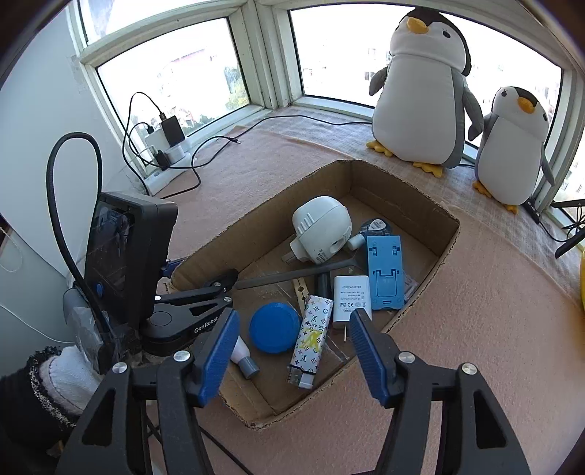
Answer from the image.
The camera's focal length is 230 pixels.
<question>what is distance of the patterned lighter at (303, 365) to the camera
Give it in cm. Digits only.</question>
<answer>17.2</answer>
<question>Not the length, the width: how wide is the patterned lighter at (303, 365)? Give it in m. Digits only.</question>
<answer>0.022</answer>
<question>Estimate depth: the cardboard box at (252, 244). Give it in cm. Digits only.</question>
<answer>25.2</answer>
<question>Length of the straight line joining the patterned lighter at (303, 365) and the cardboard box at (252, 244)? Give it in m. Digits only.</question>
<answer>0.141</answer>
